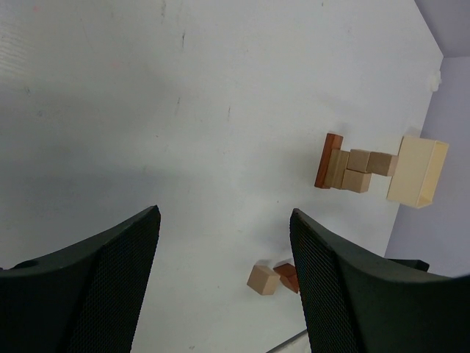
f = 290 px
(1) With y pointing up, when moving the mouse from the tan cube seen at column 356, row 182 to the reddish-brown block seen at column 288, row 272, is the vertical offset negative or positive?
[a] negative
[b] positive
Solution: a
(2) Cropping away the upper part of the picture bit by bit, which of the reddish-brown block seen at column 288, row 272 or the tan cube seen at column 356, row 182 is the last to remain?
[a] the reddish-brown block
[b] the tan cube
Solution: a
